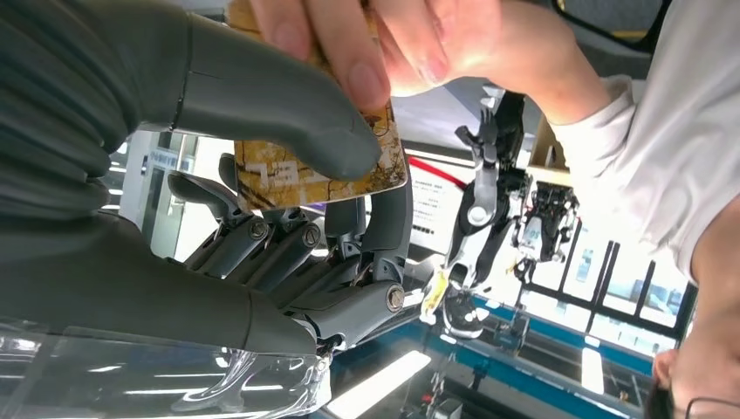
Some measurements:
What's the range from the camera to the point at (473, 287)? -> Approximately 172.8 cm.
